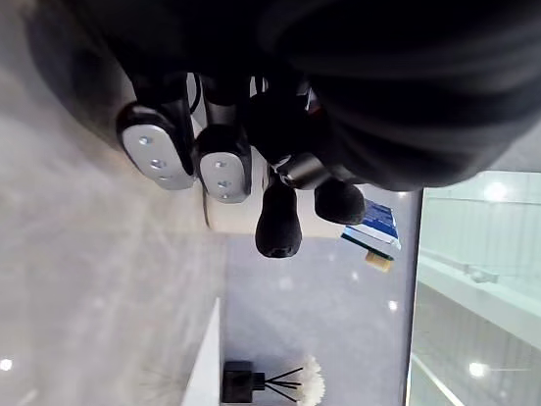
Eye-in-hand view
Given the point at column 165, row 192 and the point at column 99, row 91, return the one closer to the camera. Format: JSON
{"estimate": "point at column 99, row 91"}

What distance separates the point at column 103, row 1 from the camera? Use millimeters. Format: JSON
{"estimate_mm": 58}

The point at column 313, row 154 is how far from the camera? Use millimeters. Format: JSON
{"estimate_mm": 79}

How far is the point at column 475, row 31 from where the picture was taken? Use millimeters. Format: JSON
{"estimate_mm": 41}

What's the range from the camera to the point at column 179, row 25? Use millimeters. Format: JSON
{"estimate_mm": 63}

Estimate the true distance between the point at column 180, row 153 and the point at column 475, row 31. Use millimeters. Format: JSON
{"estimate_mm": 83}

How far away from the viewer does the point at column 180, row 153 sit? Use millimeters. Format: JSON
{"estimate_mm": 99}

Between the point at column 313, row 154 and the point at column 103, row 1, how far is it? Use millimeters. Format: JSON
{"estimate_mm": 55}

